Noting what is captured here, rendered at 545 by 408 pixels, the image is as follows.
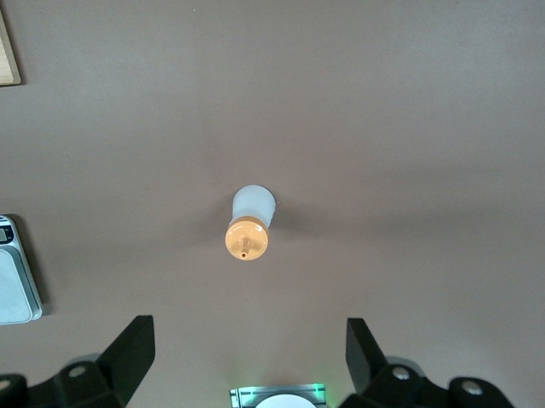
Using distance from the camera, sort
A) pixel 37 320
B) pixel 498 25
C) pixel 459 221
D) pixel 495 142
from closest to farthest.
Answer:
pixel 498 25, pixel 495 142, pixel 459 221, pixel 37 320

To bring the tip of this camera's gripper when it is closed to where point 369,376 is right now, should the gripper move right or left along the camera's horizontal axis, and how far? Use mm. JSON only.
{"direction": "right", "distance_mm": 44}

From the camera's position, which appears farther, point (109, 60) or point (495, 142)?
point (495, 142)

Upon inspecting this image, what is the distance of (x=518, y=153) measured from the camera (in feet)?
1.75

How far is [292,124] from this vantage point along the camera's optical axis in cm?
52.0

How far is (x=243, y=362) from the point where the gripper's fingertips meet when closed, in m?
0.56

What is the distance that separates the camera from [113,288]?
60.7cm

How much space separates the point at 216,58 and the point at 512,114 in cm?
46.8

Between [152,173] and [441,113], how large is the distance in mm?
475

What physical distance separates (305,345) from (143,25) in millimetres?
618

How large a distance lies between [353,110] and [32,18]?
49.3 cm

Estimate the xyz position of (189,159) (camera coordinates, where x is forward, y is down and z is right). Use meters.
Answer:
(0.536, -0.075, -0.138)

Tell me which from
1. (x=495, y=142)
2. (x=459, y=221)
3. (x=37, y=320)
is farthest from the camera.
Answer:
(x=37, y=320)

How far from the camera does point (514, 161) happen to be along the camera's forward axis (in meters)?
0.54

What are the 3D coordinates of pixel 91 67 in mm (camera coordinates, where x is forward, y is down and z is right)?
(495, -210, -278)

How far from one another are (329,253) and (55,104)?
1.667ft

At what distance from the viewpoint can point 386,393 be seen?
0.10 metres

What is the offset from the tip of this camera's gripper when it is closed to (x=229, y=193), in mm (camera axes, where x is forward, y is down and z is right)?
(389, -80, -65)

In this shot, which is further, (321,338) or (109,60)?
(321,338)

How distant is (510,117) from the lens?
0.52 metres

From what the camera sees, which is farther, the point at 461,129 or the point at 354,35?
the point at 461,129

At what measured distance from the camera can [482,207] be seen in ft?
1.83

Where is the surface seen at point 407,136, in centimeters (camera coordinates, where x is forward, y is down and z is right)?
(52.5, -11.0, 21.2)

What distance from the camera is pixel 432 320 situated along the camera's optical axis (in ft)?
2.05

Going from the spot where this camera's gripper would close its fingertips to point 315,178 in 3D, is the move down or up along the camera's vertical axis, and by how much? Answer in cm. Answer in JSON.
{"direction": "up", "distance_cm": 10.4}

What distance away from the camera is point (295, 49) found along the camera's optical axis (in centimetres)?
48.8

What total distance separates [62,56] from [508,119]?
696 millimetres
